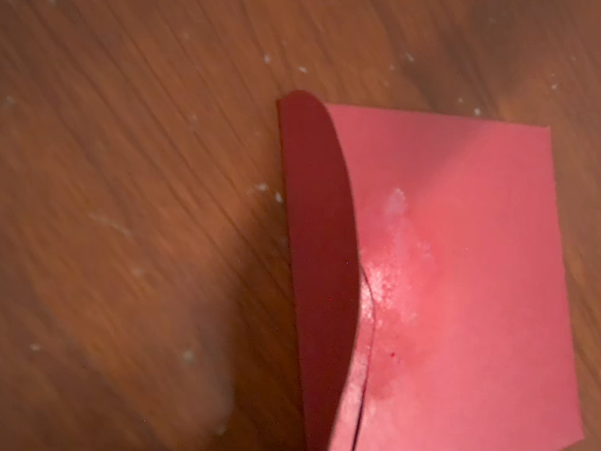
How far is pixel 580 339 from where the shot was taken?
0.14 metres

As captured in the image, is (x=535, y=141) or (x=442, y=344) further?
(x=535, y=141)

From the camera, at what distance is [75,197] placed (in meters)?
0.08

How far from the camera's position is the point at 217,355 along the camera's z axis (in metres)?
0.09

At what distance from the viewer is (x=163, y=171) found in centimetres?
8.8

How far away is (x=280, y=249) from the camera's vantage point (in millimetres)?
95

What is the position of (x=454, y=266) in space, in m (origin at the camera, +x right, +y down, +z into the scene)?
(0.047, 0.012, 0.116)

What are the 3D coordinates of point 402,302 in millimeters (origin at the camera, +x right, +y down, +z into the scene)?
(28, 20, 106)

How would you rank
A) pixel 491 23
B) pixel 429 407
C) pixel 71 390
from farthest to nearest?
pixel 491 23, pixel 429 407, pixel 71 390

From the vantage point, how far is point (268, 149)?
0.319 ft

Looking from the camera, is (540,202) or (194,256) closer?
(194,256)

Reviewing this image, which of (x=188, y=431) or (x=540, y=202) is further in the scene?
(x=540, y=202)

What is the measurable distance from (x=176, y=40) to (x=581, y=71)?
0.15m

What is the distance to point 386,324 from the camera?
0.10 meters

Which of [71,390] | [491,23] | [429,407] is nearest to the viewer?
[71,390]

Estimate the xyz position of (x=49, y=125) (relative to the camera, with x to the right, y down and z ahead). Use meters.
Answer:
(-0.050, -0.018, 0.081)

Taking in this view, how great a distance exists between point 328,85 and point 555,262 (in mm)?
101

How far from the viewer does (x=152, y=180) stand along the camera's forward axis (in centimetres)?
8.7

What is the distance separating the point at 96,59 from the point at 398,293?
8.8 centimetres

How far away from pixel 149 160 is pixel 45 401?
49 mm

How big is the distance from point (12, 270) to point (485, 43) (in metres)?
0.14

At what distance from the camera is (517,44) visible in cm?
13.7

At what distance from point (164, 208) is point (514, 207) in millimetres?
110
